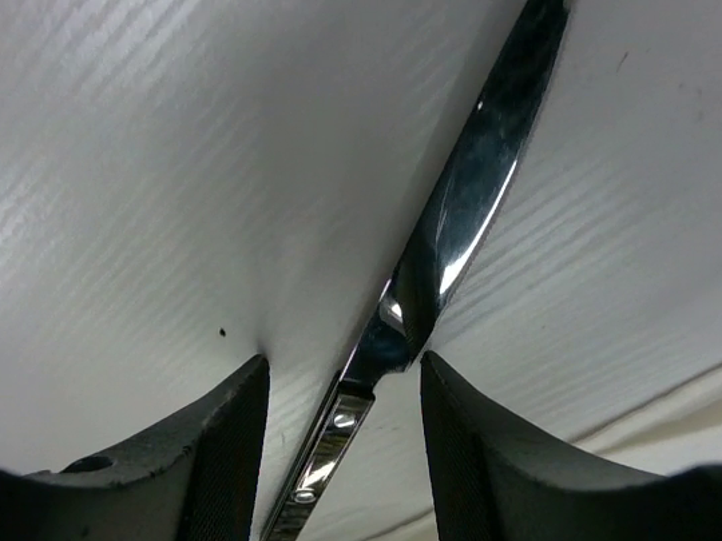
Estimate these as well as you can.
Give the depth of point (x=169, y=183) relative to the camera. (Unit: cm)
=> 11.0
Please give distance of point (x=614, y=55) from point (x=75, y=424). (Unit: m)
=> 0.174
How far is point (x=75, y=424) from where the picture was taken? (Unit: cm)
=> 16.0
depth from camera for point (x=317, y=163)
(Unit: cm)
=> 10.9
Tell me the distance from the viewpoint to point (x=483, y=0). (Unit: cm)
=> 9.2
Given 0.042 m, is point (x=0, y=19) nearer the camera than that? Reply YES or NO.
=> NO
